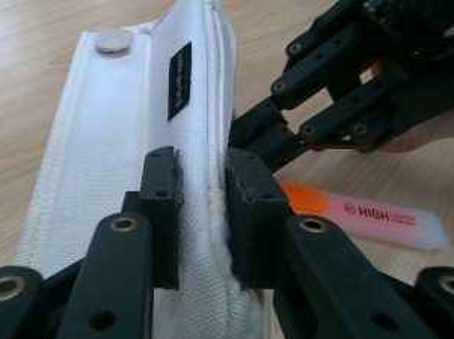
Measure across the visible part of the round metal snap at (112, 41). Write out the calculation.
Actual size ≈ 2.5 cm
Opposite edges: (95, 41), (130, 41)
Size in pixels = 130 - 95 = 35 px
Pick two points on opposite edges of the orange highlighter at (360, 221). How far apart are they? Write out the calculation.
Actual size ≈ 2.2 cm
Opposite edges: (358, 235), (365, 201)
Size in pixels = √((365 - 358)² + (235 - 201)²) = 35 px
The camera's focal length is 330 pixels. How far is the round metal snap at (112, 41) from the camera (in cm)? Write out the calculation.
Distance from the camera = focal length · actual size / size in pixels = 330 · 2.5 / 35 = 23.6 cm
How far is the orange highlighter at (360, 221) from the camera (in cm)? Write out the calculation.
Distance from the camera = focal length · actual size / size in pixels = 330 · 2.2 / 35 = 20.7 cm
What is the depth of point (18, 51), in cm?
24.6
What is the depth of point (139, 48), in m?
0.229
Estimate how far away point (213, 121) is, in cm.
12.5
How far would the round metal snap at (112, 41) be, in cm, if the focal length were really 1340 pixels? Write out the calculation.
Distance from the camera = focal length · actual size / size in pixels = 1340 · 2.5 / 35 = 95.7 cm
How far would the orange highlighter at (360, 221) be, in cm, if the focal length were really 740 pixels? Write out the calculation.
Distance from the camera = focal length · actual size / size in pixels = 740 · 2.2 / 35 = 46.5 cm
